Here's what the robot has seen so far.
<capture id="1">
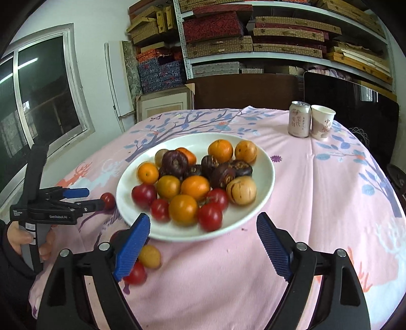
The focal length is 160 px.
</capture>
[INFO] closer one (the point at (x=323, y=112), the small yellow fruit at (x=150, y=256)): the small yellow fruit at (x=150, y=256)
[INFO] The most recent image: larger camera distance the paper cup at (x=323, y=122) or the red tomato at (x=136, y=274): the paper cup
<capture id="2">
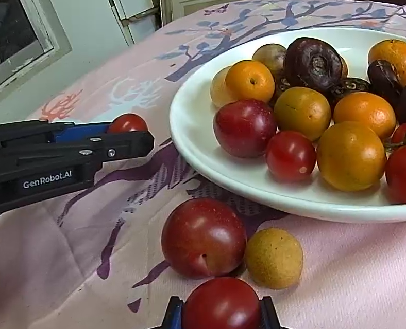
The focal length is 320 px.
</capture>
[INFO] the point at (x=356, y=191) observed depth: 6 inches
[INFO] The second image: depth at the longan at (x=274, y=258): 5 inches
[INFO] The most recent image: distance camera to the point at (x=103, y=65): 20 inches
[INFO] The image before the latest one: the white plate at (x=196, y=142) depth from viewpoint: 14 inches
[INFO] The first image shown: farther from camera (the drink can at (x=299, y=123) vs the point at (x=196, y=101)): the point at (x=196, y=101)
